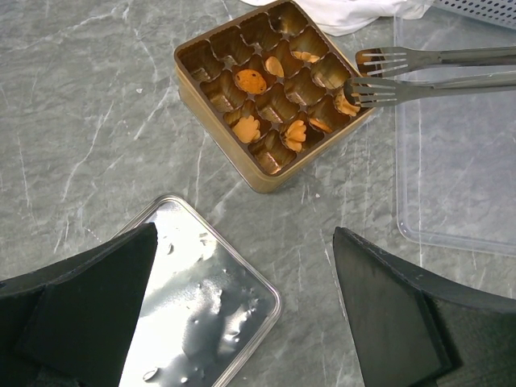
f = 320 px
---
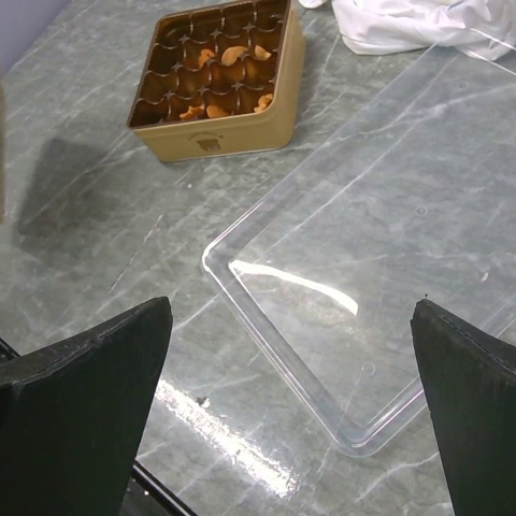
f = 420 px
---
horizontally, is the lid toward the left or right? right
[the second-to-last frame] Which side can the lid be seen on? right
